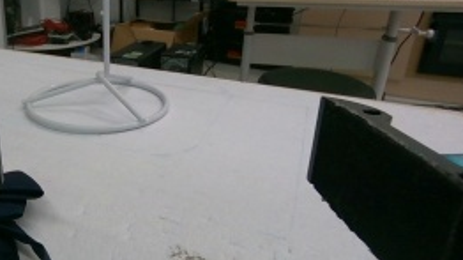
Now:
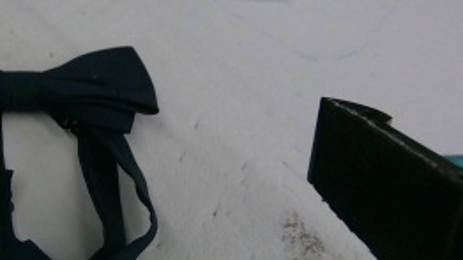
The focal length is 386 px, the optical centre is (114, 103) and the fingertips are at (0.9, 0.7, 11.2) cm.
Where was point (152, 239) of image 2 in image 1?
out of view
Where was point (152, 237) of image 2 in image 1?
out of view
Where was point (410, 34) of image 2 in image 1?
[231, 130]
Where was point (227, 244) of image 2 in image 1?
out of view
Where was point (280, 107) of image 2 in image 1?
[149, 186]
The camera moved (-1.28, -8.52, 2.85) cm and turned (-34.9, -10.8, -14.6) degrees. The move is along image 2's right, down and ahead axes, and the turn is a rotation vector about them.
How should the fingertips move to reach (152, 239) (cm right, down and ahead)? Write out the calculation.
Same point in image 1: out of view, so can't triangulate
Depth ≈ 14.4 cm
Right of the camera = (x - centre x) * depth / focal length = (152 - 114) * 14.4 / 386 = 1.4 cm
Down from the camera = (y - centre y) * depth / focal length = (239 - 103) * 14.4 / 386 = 5.1 cm
Offset = (right, down, depth) - fingertips = (1.4, 5.1, 14.4) - (0.9, 0.7, 11.2) = (0.5, 4.4, 3.2) cm
Would the fingertips close on that exact spot? no
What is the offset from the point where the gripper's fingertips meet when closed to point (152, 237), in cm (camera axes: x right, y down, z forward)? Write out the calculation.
Same point in image 1: out of view, so can't triangulate
Depth ≈ 14.3 cm
Right of the camera = (x - centre x) * depth / focal length = (152 - 114) * 14.3 / 386 = 1.4 cm
Down from the camera = (y - centre y) * depth / focal length = (237 - 103) * 14.3 / 386 = 5.0 cm
Offset = (right, down, depth) - fingertips = (1.4, 5.0, 14.3) - (0.9, 0.7, 11.2) = (0.5, 4.3, 3.1) cm
Would the fingertips close on that exact spot? no
